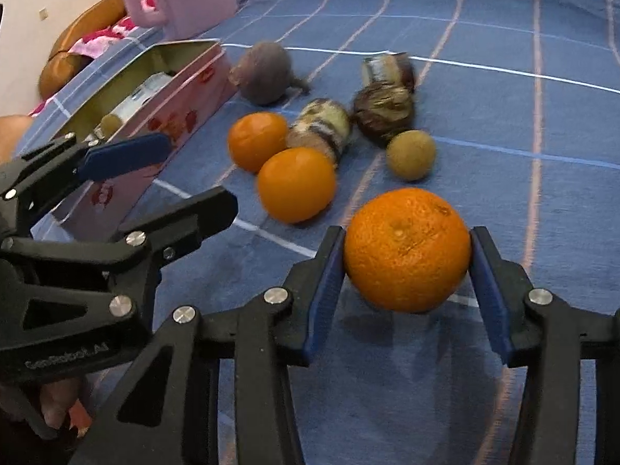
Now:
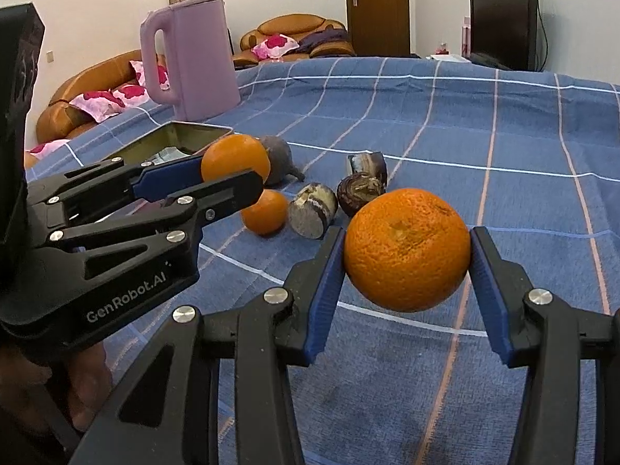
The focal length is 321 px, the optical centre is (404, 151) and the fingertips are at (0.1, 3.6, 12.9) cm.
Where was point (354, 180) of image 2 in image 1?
[373, 92]
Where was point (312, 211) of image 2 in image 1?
[318, 139]
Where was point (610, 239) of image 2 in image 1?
out of view
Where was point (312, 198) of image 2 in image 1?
[317, 121]
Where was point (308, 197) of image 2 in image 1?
[313, 120]
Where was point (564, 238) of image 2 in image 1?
out of view
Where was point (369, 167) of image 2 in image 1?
[394, 74]
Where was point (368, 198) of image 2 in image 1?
[392, 119]
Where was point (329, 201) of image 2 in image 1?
[342, 123]
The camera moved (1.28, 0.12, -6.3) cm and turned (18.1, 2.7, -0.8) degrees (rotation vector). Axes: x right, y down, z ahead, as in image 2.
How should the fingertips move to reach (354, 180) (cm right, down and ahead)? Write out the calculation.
Match in image 1: (373, 92)
Lens distortion: too large to triangulate
Depth by eye ≈ 24.6 cm
Right of the camera = (x - centre x) × depth / focal length = (354 - 404) × 24.6 / 321 = -3.8 cm
Down from the camera = (y - centre y) × depth / focal length = (180 - 151) × 24.6 / 321 = 2.2 cm
From the fingertips = (right, down, depth) - fingertips = (-3.8, 2.2, 24.6) - (0.1, 3.6, 12.9) = (-3.9, -1.4, 11.7) cm
Between the fingers? no
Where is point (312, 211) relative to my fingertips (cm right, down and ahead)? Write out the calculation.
Match in image 1: (318, 139)
Lens distortion: too large to triangulate
Depth by eye ≈ 21.5 cm
Right of the camera ≈ -6.5 cm
Down from the camera ≈ 4.2 cm
From the fingertips = (right, down, depth) - fingertips = (-6.5, 4.2, 21.5) - (0.1, 3.6, 12.9) = (-6.6, 0.6, 8.6) cm
Between the fingers? no
